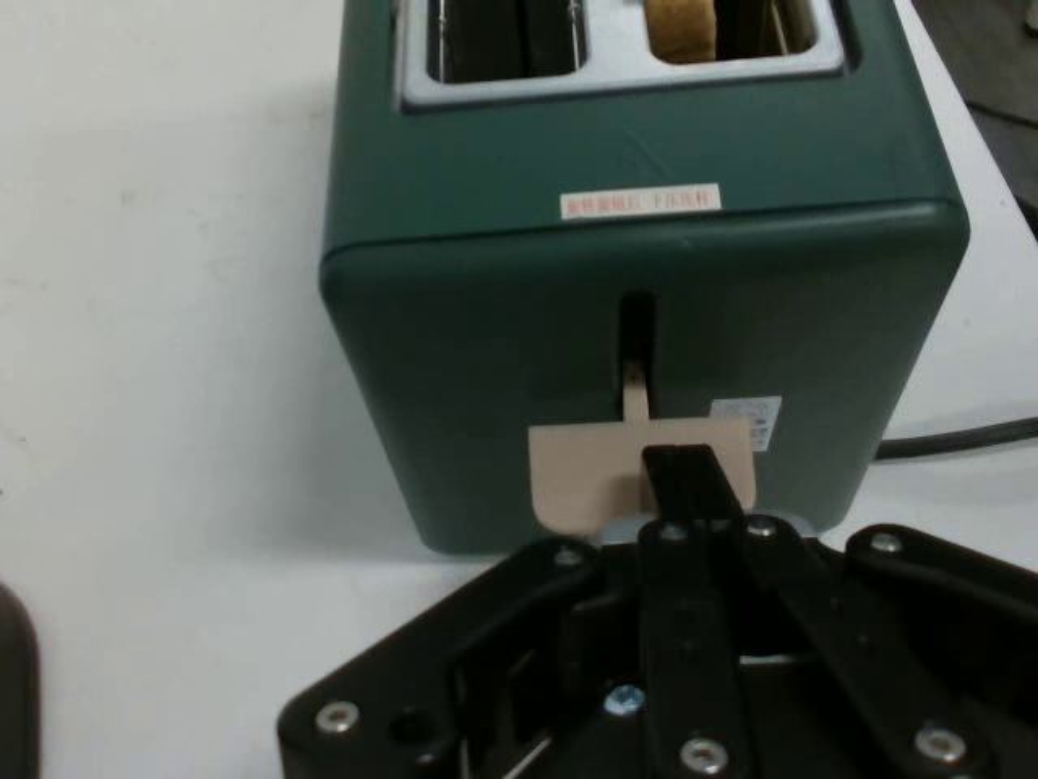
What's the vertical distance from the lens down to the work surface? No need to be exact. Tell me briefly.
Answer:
The camera is at 31cm.
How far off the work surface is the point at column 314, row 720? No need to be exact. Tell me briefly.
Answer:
Its height is 20cm.
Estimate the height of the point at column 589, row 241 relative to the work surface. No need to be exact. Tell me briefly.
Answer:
Its height is 16cm.
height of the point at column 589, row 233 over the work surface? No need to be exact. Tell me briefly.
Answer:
Its height is 16cm.
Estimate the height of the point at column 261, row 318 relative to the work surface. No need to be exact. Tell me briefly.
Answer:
Its height is 0cm.
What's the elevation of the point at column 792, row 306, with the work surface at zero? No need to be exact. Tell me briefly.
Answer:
It's 14cm up.
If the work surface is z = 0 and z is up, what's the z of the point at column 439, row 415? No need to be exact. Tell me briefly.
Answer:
Its height is 11cm.
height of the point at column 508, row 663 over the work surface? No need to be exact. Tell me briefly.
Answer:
It's 18cm up.
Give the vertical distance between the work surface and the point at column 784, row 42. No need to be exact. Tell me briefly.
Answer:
Its height is 15cm.
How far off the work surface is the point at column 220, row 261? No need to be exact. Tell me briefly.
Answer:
Its height is 0cm.
